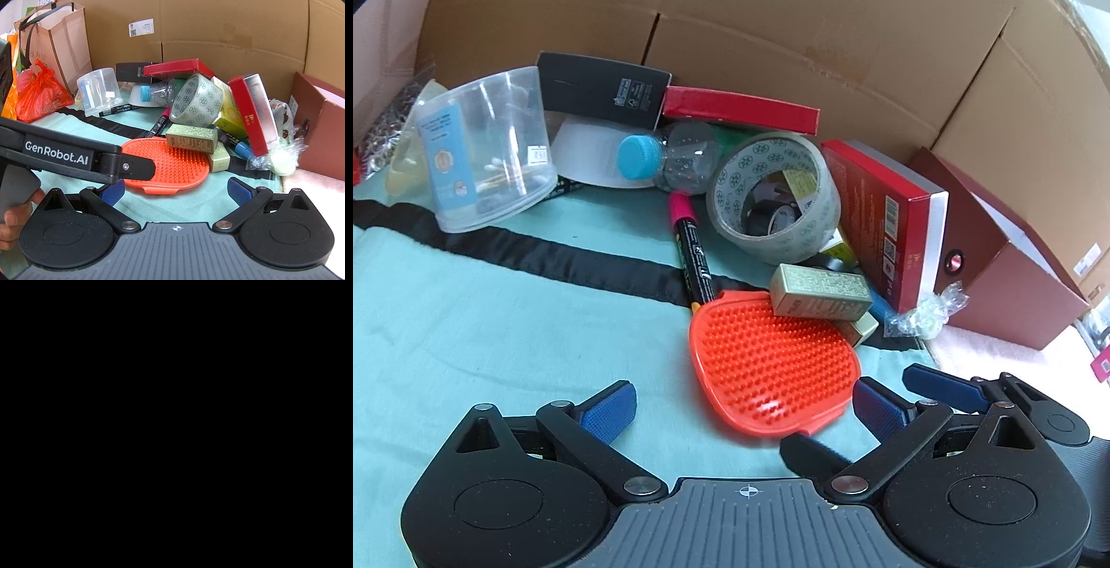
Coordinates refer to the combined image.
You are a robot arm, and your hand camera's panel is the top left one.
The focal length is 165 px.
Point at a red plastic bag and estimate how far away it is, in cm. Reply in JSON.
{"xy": [41, 96], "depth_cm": 32.0}
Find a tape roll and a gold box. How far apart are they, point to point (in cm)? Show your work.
Tape roll: at (196, 103), depth ≈ 21.2 cm
Gold box: at (192, 137), depth ≈ 18.4 cm
Difference across the image ≈ 4.7 cm
Depth difference = 21.2 − 18.4 = 2.8 cm
Distance = √(difference across the image² + depth difference²) = √(4.7² + 2.8²) = 5.5 cm
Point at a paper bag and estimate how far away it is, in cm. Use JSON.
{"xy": [53, 45], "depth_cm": 24.3}
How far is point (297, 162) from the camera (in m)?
0.178
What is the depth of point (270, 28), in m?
0.222
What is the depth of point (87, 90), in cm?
27.0
